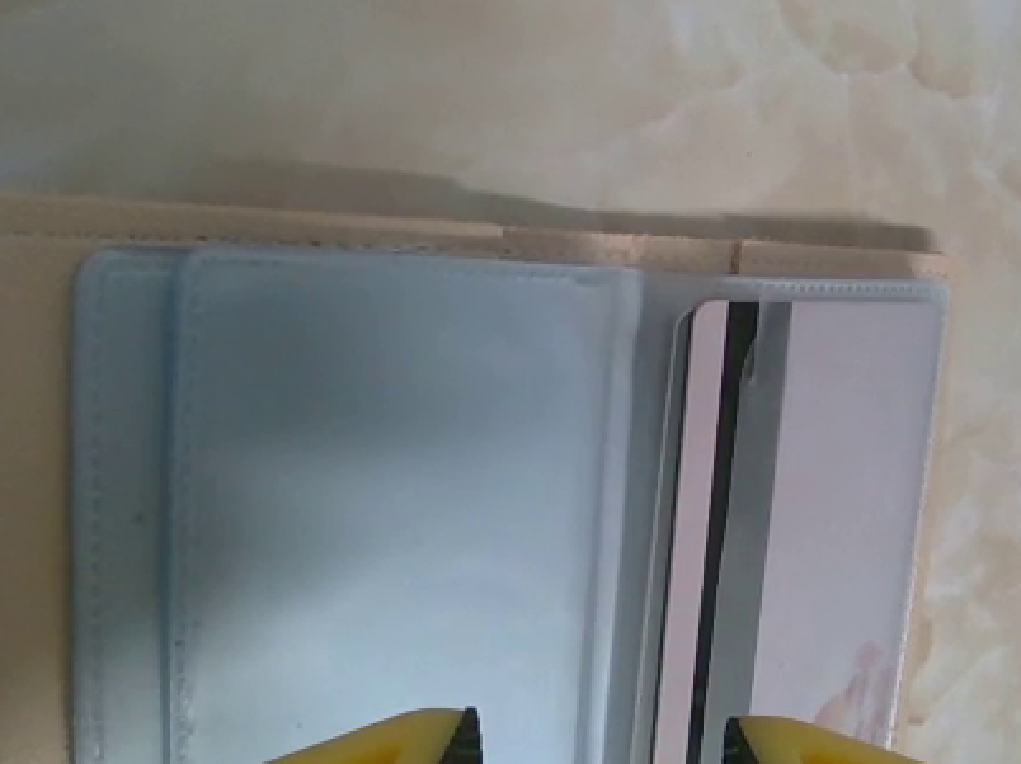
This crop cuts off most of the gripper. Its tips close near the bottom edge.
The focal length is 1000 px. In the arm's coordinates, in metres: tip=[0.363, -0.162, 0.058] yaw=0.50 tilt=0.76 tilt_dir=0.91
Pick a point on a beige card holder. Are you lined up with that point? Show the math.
Beige card holder: at (11, 255)
Going straight down, the gripper lands at: (406, 639)
Error right in the picture ≈ -0.036 m
Error up in the picture ≈ 0.046 m
Picture right, in the arm's axes = (cos(yaw), sin(yaw)) = (cos(0.50), sin(0.50)) = (0.878, 0.479)
Picture up, in the arm's axes = (-sin(yaw), cos(yaw)) = (-0.479, 0.878)
Move = error right · picture right + error up · picture up = -0.036 · (0.878, 0.479) + 0.046 · (-0.479, 0.878) = (-0.054, 0.023) m
Goal = tip + move = (0.363, -0.162) + (-0.054, 0.023) = (0.309, -0.139) m
Distance to move = √((-0.054)² + 0.023²) = 0.059 m
Lined up (within 0.02 m)? 0.059 ≥ 0.02, so no
